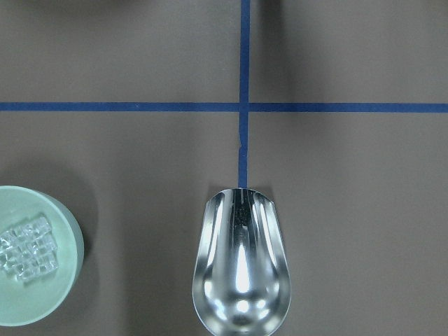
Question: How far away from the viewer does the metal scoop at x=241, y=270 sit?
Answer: 33.3 centimetres.

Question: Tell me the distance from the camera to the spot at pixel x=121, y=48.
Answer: 36.2 centimetres.

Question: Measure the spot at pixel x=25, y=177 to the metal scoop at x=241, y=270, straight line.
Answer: 26.4 centimetres.

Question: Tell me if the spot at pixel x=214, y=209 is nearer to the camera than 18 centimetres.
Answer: Nope.

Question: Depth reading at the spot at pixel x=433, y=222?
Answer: 34.9 centimetres.

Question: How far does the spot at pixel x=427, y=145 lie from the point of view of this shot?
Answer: 34.9 centimetres.

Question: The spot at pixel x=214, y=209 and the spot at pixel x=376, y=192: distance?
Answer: 17.7 centimetres.

